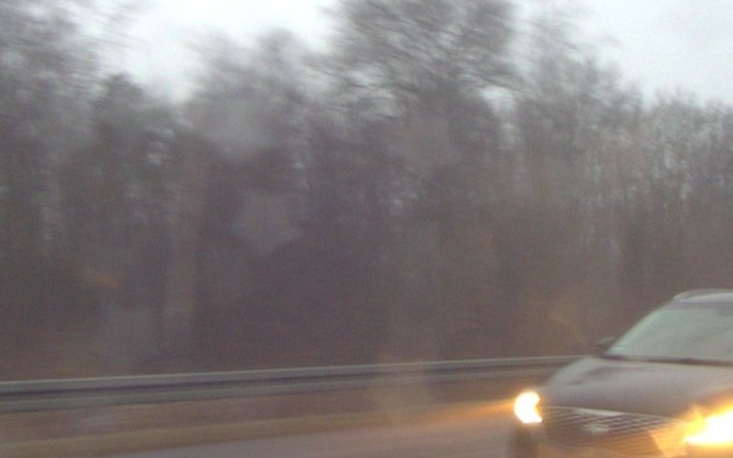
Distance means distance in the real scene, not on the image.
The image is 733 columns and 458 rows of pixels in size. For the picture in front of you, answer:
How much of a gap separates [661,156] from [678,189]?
169 ft

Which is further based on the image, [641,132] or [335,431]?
[641,132]

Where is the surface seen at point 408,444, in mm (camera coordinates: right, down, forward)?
(462, 2351, 10547)

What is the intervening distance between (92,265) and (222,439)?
124 ft

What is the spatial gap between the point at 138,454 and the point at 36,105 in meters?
47.8

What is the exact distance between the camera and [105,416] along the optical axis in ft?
68.2

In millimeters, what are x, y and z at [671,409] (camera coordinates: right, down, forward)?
(1826, 1051, 5744)

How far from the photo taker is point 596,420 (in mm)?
6112

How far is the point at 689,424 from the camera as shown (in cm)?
572

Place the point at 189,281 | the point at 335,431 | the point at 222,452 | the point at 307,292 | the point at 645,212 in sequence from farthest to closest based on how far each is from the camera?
the point at 189,281 > the point at 645,212 > the point at 307,292 > the point at 335,431 > the point at 222,452

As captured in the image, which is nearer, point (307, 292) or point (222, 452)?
point (222, 452)

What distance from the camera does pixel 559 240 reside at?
160ft

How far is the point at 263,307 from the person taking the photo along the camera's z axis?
1939 cm

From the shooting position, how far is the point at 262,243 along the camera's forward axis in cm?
2028

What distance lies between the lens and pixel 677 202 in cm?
2769

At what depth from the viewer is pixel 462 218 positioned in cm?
5654

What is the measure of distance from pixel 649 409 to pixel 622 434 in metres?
0.31

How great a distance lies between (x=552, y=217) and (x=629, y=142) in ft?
106

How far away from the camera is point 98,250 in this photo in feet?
153

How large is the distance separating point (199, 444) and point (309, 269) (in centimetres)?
881

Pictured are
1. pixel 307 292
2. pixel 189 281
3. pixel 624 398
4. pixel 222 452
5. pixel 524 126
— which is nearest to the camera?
pixel 624 398

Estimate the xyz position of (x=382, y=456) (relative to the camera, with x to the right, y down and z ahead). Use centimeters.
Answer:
(15, 224, 952)
